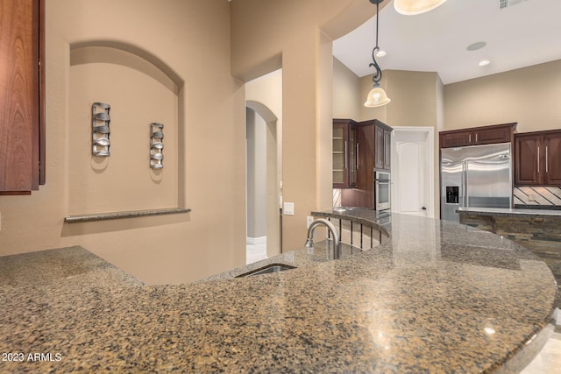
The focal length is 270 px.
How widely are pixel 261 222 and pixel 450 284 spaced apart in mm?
5351

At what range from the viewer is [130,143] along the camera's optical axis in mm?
2154

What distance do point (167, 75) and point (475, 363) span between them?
2719 mm

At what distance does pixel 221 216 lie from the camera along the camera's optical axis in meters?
2.72

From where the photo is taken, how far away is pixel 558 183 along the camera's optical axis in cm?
452

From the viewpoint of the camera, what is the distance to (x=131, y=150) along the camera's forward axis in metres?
2.16

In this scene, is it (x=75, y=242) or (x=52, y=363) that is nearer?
(x=52, y=363)

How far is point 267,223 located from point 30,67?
356 centimetres

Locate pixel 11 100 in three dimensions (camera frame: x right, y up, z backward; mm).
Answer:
(-1180, 381, -1172)

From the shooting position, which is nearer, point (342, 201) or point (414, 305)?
point (414, 305)

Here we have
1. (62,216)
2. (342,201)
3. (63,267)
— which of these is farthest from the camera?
(342,201)

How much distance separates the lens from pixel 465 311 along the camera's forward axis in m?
0.48

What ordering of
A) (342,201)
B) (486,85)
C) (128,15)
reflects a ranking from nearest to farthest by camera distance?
(128,15)
(342,201)
(486,85)

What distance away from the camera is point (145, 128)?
2.26 metres

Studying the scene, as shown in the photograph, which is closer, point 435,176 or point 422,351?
point 422,351

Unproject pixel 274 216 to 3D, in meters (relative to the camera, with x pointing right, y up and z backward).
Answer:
(-0.09, -0.48, -4.33)

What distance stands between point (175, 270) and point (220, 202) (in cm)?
75

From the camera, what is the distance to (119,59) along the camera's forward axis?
6.91 ft

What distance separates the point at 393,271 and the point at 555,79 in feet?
21.5

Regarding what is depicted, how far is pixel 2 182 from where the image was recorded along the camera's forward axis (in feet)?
3.79

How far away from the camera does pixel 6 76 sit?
116cm

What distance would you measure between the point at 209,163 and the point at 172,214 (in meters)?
0.60

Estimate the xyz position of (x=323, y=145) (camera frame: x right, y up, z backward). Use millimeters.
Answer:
(350, 333, -2154)
